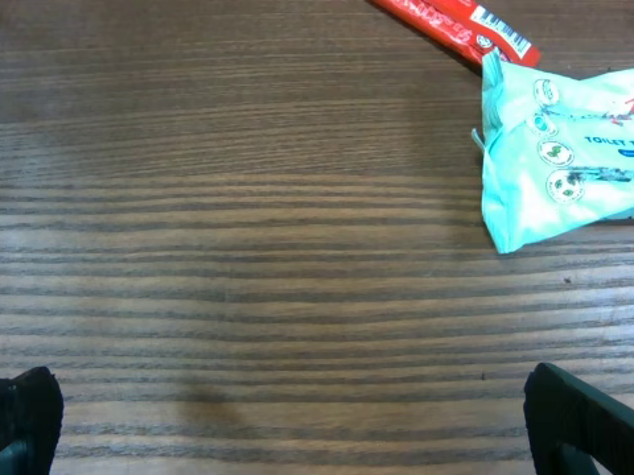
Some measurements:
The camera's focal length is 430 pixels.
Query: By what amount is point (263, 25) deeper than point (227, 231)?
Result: around 1.1 inches
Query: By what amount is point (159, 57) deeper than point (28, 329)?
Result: around 1.4 inches
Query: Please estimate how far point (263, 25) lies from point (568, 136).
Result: around 5.7 inches
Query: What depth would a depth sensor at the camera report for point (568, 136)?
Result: around 7.0 inches
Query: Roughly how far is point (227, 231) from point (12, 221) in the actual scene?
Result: around 3.4 inches
